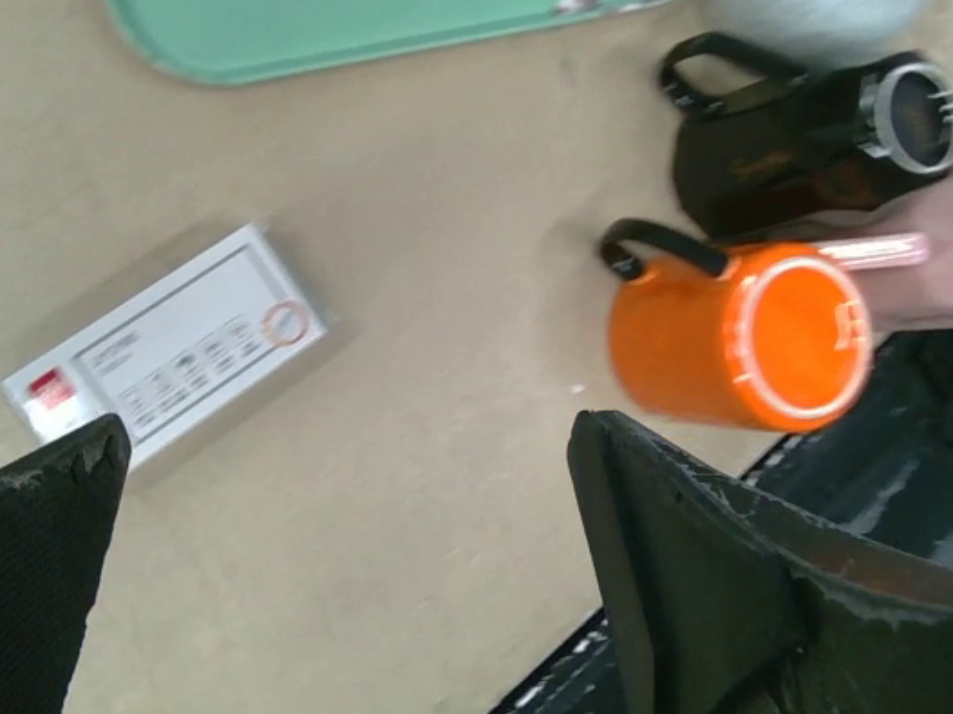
(1) The orange mug at (736, 331) or the white box at (221, 322): which is farther from the fingertips of the gripper?
Solution: orange mug
(2) The black handle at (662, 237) stays put; if you carried the white box at (221, 322) there, would you move it right or left across the image?
Solution: right
(3) Which way along the image's horizontal axis does the white box at (221, 322) need to go to meet the black mug at (807, 145)? Reply with left or right.
Solution: right
